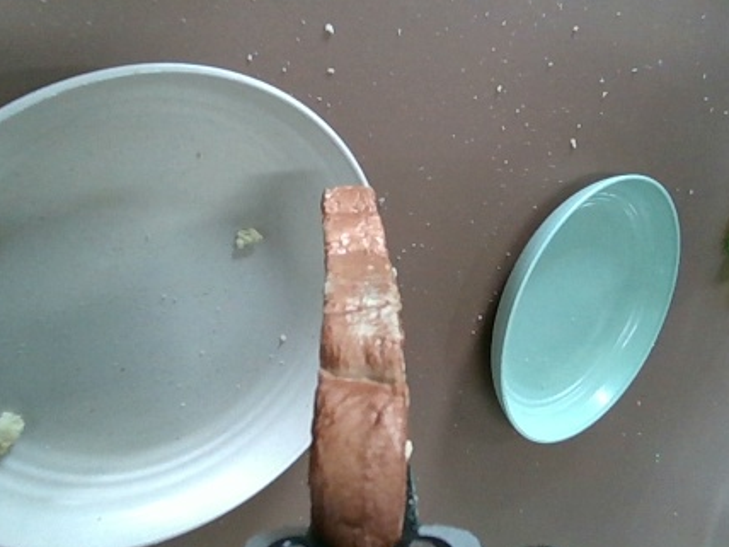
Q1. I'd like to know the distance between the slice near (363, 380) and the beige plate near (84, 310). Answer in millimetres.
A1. Around 164mm.

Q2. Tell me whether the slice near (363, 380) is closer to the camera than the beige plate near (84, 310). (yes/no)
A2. yes

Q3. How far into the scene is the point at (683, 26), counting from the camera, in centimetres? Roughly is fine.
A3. Approximately 45cm.

